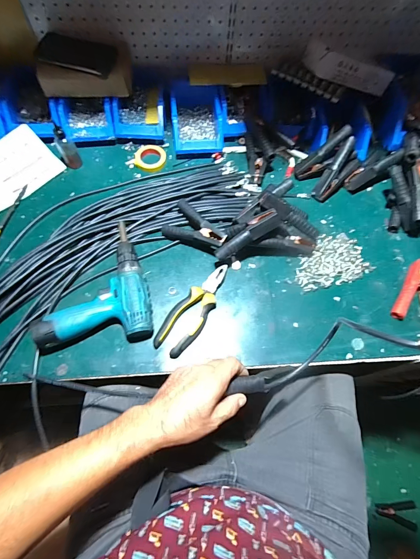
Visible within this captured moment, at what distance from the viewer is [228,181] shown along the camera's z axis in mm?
671

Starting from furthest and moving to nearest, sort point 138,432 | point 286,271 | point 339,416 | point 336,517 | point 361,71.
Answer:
point 361,71, point 286,271, point 339,416, point 336,517, point 138,432

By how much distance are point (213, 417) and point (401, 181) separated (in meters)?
0.599

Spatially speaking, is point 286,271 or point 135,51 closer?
point 286,271

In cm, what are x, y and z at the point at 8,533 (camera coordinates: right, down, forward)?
(-17.8, 22.4, 25.9)

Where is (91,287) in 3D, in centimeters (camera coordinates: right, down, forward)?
(-23.1, 1.5, 57.4)

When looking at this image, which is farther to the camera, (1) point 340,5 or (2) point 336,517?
(1) point 340,5

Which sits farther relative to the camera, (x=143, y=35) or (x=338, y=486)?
(x=143, y=35)

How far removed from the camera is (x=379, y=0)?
0.633 metres

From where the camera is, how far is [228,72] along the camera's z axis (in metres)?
0.758

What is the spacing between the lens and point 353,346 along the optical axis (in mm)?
537

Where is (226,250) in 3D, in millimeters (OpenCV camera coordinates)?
(30, -54, 552)

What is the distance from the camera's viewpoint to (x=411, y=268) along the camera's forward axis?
594mm

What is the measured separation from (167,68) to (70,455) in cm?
83.6

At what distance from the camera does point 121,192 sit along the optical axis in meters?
0.667

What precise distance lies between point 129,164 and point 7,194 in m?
0.272

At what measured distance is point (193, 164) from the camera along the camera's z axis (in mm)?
709

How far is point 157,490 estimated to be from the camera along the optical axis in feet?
1.231

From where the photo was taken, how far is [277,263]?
1.982ft

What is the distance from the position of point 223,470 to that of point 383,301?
1.400 ft

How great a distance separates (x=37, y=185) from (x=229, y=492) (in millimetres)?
707

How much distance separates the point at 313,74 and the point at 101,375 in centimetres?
78.6

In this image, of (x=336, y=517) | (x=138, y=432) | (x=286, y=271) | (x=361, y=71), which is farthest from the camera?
(x=361, y=71)
